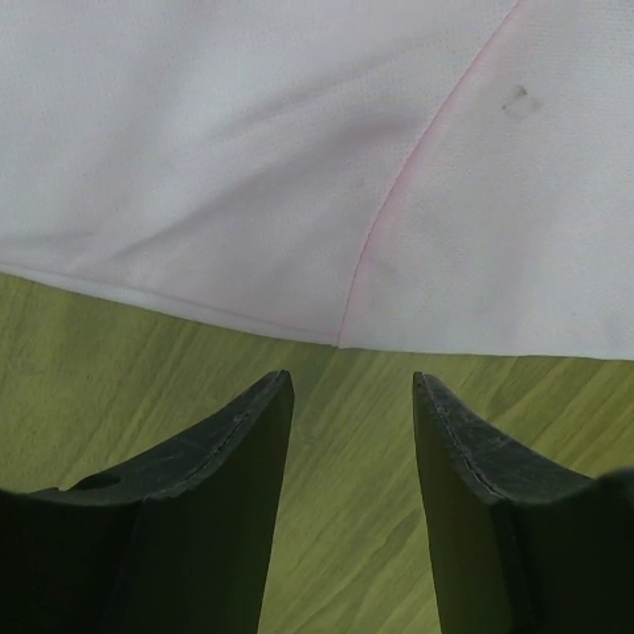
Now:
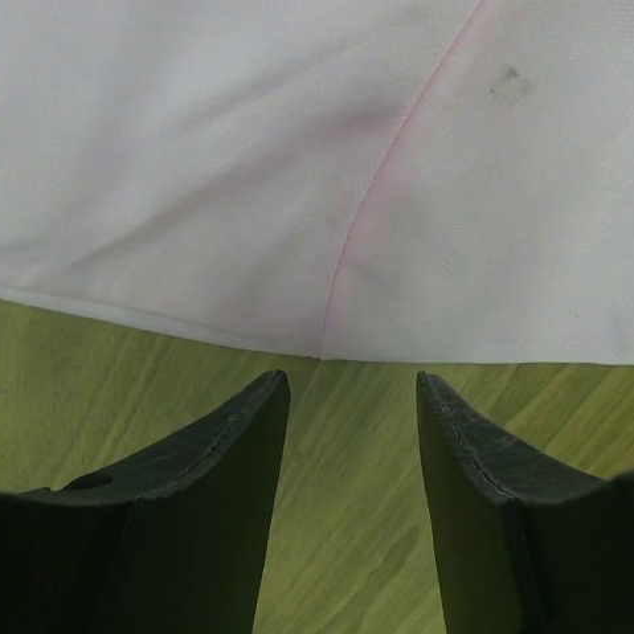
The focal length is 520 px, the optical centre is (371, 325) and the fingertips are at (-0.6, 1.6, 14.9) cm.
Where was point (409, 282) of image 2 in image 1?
[422, 278]
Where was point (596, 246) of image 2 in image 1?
[593, 250]
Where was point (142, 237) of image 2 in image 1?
[179, 231]
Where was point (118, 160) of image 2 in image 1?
[161, 160]
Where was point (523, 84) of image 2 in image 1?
[532, 101]
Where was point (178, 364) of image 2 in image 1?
[204, 349]
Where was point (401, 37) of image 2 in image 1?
[425, 57]
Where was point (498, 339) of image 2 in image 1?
[501, 333]
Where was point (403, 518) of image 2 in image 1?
[406, 500]
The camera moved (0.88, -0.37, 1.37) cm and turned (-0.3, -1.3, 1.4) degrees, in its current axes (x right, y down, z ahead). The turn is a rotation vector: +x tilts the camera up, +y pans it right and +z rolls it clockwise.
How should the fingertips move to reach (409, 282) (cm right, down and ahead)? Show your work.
Match in image 1: (422, 278)
Lens distortion: small
With the camera's turn undone = (422, 278) rotated by (0.3, 1.3, -1.4) degrees = (433, 274)
Disparity in x = 433 - 409 = 24 px
Pixels from centre = 433 - 371 = 62 px
Depth = (focal length * move right - pixels from centre * move ahead) / disparity = (520 * 0.88 - 62 * 1.37) / 24 = (457.6 - 84.94) / 24 = 372.66 / 24 = 15.5 cm
Right of the camera = (x - centre x) * depth / focal length = (409 - 371) * 15.5 / 520 = 1.1 cm
Down from the camera = (y - centre y) * depth / focal length = (282 - 325) * 15.5 / 520 = -1.3 cm
From the fingertips = (right, down, depth) - fingertips = (1.1, -1.3, 15.5) - (-0.6, 1.6, 14.9) = (1.7, -2.9, 0.6) cm
Between the fingers? no
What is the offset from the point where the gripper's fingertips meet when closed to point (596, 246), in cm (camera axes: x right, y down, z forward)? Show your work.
Match in image 1: (593, 250)
Lens distortion: small
With the camera's turn undone = (593, 250) rotated by (0.3, 1.3, -1.4) degrees = (605, 241)
Disparity in x = 605 - 596 = 9 px, too small to triangulate
Estimated depth: about 15.6 cm
Right of the camera = (x - centre x) * depth / focal length = (596 - 371) * 15.6 / 520 = 6.8 cm
Down from the camera = (y - centre y) * depth / focal length = (246 - 325) * 15.6 / 520 = -2.4 cm
From the fingertips = (right, down, depth) - fingertips = (6.8, -2.4, 15.6) - (-0.6, 1.6, 14.9) = (7.4, -4.0, 0.7) cm
Between the fingers? no
